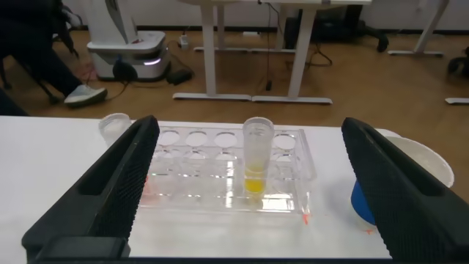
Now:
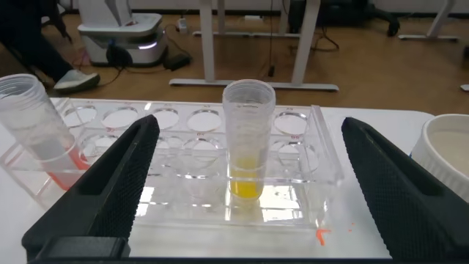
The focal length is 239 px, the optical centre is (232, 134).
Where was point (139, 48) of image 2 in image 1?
[144, 63]
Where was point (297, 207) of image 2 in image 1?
[288, 197]
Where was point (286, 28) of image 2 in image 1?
[282, 44]
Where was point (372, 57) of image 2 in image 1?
[363, 72]
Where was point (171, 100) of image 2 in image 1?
[175, 112]
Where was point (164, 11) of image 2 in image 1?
[167, 27]
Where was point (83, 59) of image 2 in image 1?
[90, 74]
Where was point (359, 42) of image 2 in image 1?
[351, 58]
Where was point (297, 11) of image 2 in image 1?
[292, 28]
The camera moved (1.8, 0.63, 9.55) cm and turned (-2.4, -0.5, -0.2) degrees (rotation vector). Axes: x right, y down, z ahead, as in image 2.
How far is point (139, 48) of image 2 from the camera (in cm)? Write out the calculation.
In image 1: (144, 63)
Lens distortion: small
With the camera's turn undone = (144, 63) rotated by (2.4, 0.5, 0.2) degrees = (145, 52)
Shift in x = 145 - 139 = 6 px, too small to triangulate
Estimated depth ≈ 177.5 cm
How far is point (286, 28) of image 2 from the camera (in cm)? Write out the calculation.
In image 1: (282, 44)
Lens distortion: small
With the camera's turn undone = (282, 44) rotated by (2.4, 0.5, 0.2) degrees = (285, 32)
Shift in y = 32 - 28 = 4 px, too small to triangulate
Estimated depth ≈ 241.1 cm
